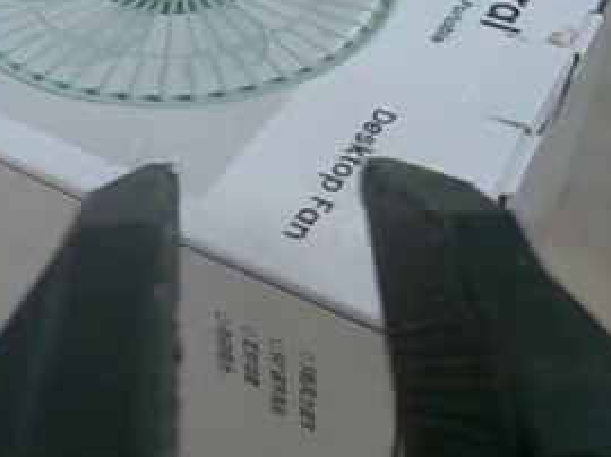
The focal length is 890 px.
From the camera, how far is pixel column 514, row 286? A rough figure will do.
I'd estimate 7 cm.
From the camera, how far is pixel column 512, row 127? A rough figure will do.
I'd estimate 18 cm.
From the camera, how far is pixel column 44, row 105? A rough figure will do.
I'd estimate 18 cm.
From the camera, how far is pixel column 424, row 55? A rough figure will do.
I'd estimate 19 cm.
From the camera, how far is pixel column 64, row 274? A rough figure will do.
I'd estimate 7 cm.
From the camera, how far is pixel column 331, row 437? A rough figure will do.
I'd estimate 18 cm.
